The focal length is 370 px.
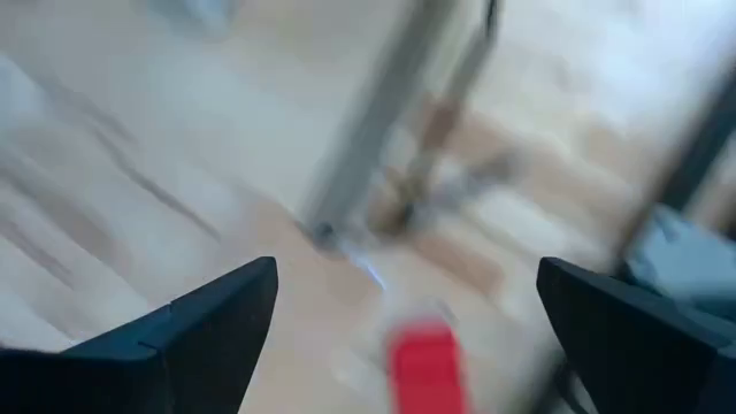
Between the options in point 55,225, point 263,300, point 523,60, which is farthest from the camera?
point 55,225

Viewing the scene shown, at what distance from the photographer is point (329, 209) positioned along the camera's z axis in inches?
13.45

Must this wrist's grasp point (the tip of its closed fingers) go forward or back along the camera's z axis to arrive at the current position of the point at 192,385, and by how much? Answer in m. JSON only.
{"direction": "back", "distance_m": 0.042}

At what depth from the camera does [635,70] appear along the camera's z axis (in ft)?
0.990

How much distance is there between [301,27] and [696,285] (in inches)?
15.32

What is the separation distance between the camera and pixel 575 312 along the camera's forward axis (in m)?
0.090

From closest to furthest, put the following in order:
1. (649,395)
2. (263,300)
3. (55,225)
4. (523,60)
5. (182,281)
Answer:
(649,395)
(263,300)
(523,60)
(182,281)
(55,225)

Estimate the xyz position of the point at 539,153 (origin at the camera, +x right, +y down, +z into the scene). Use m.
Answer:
(0.138, -0.047, 0.312)

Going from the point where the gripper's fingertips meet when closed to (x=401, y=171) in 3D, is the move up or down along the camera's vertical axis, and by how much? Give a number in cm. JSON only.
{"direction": "up", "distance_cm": 5.2}

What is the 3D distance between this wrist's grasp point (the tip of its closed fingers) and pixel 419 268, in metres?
0.220

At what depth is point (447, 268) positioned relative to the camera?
0.321 meters

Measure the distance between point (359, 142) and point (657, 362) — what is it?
293 mm

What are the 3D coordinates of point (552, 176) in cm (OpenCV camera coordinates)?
(14.7, -2.7, 30.9)

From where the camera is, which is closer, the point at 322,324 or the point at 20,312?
the point at 322,324

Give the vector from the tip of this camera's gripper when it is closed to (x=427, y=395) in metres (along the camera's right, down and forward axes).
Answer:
(0.024, 0.106, 0.140)

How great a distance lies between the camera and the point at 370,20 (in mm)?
344

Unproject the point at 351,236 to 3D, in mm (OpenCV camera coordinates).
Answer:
(-21, 24, 337)

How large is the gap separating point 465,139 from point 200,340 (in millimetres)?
290

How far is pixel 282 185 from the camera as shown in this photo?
0.351 metres

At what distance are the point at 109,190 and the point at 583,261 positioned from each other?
457 mm

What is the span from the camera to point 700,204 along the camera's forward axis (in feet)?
0.939

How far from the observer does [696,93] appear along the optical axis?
0.293 meters

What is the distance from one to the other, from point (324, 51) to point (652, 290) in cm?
33.7

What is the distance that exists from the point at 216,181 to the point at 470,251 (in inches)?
9.77

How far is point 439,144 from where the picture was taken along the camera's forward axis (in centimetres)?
32.7

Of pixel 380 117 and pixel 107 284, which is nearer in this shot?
pixel 380 117

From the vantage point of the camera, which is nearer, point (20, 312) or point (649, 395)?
point (649, 395)
